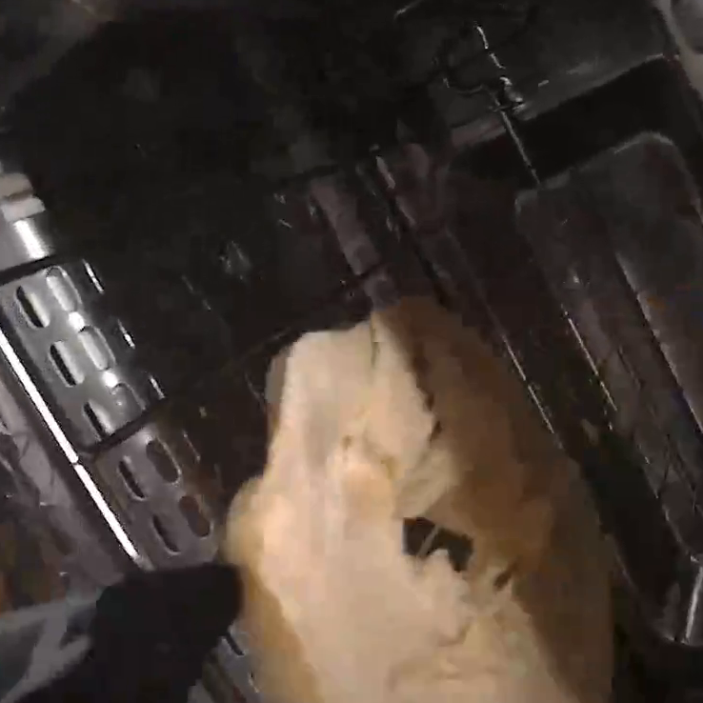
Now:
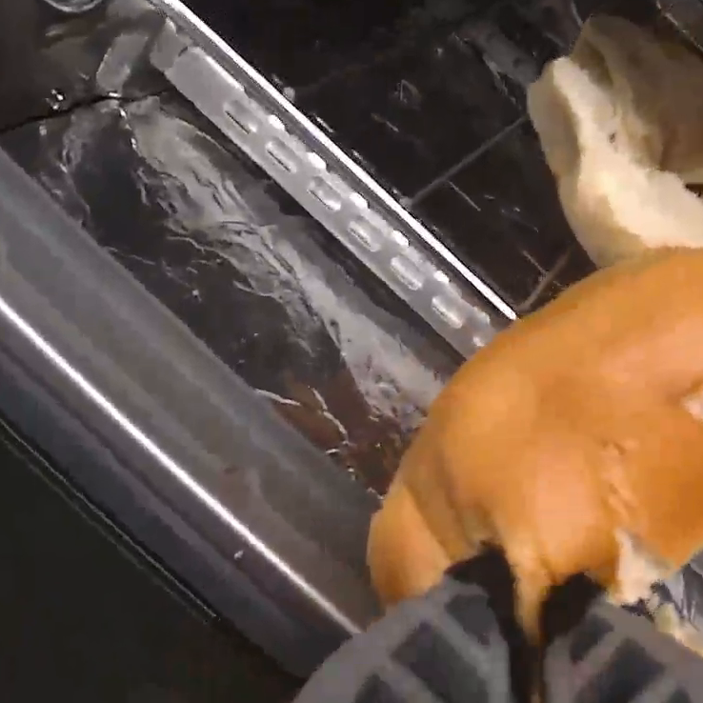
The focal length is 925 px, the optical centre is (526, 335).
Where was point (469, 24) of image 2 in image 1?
[324, 191]
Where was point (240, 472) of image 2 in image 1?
out of view
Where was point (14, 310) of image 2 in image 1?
out of view
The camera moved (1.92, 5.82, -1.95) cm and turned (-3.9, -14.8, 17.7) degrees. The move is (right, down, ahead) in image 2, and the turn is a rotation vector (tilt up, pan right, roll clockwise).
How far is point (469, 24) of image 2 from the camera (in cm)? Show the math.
Match in image 1: (324, 191)
Lens distortion: small
Without the rotation = (324, 191) rotated by (3.9, 14.8, -17.7) degrees = (519, 162)
Parallax in y = 162 - 24 = 138 px
Pixels from centre = 162 - 335 = -173 px
Depth = (focal length * move down - pixels from centre * move ahead) / parallax = (925 * 5.82 - (-173) * (-1.95)) / 138 = (5383.5 - 337.35) / 138 = 5046.15 / 138 = 36.6 cm
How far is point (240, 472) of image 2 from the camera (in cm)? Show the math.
Match in image 1: out of view, so can't triangulate
Depth by eye ≈ 16.0 cm
